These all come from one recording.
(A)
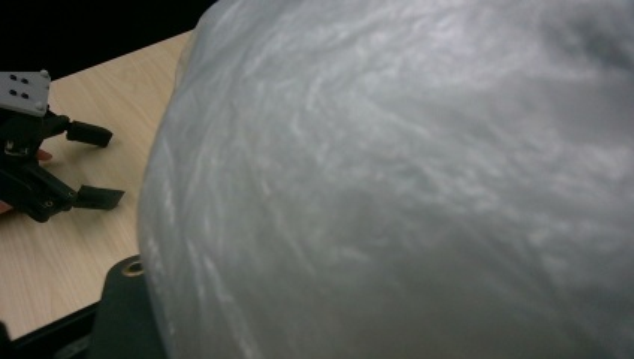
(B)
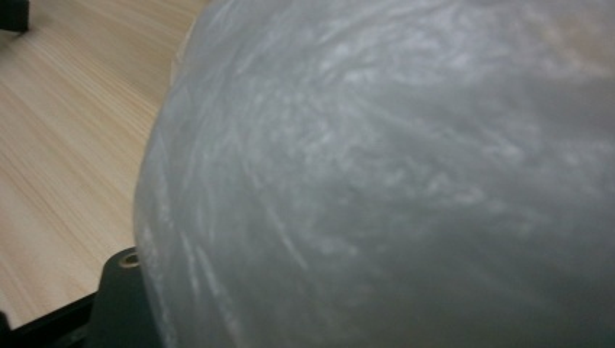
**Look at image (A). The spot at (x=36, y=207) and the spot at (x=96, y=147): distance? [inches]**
5.3

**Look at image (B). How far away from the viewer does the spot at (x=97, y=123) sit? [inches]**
7.3

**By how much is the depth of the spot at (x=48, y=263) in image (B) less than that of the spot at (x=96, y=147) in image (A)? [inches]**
9.5

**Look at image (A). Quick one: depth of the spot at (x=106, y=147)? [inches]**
15.4

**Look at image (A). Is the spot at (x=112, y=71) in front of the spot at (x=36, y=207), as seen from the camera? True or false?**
False

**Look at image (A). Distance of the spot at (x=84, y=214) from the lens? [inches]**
13.1

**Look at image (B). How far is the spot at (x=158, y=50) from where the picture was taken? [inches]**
8.3

